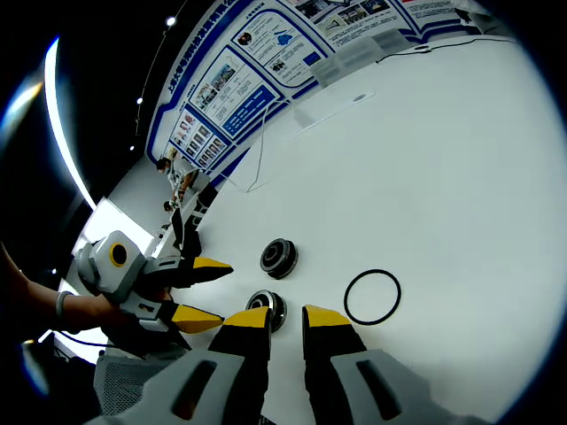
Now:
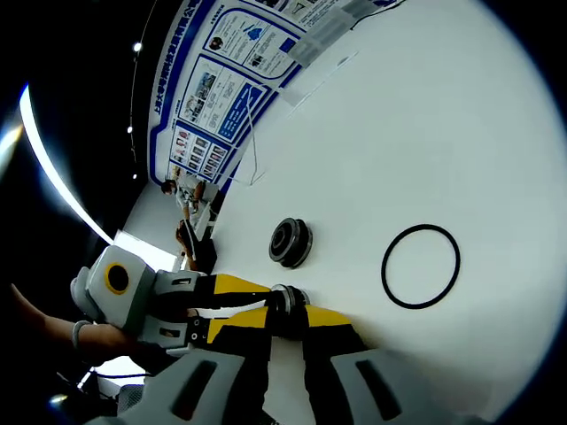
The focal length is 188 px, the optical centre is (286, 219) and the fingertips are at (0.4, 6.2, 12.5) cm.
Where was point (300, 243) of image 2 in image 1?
[288, 261]
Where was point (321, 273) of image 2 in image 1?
[298, 286]
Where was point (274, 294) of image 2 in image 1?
[259, 297]
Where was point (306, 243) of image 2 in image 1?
[292, 262]
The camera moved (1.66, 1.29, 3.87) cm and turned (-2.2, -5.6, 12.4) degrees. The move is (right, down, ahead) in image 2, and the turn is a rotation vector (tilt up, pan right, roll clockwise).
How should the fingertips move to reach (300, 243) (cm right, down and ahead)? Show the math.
In image 1: (288, 261)
Lens distortion: small
Without the rotation = (288, 261) rotated by (2.2, 5.6, -12.4) degrees = (314, 250)
Disparity in x = 314 - 300 = 14 px
Pixels from centre = 314 - 286 = 28 px
Depth = (focal length * move right - pixels from centre * move ahead) / disparity = (188 * 1.66 - 28 * 3.87) / 14 = (312.08 - 108.36) / 14 = 203.72 / 14 = 14.6 cm
Right of the camera = (x - centre x) * depth / focal length = (300 - 286) * 14.6 / 188 = 1.1 cm
Down from the camera = (y - centre y) * depth / focal length = (243 - 219) * 14.6 / 188 = 1.9 cm
From the fingertips = (right, down, depth) - fingertips = (1.1, 1.9, 14.6) - (0.4, 6.2, 12.5) = (0.7, -4.3, 2.1) cm
If I closed now, would that point be between the fingertips? no
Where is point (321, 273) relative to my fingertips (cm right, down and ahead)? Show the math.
In image 1: (298, 286)
Lens distortion: small
Without the rotation = (298, 286) rotated by (2.2, 5.6, -12.4) degrees = (330, 273)
Disparity in x = 330 - 321 = 9 px, too small to triangulate
Estimated depth: about 13.3 cm
Right of the camera: about 2.5 cm
Down from the camera: about 4.0 cm
From the fingertips = (right, down, depth) - fingertips = (2.5, 4.0, 13.3) - (0.4, 6.2, 12.5) = (2.1, -2.2, 0.8) cm
If I closed now, would that point be between the fingertips? no
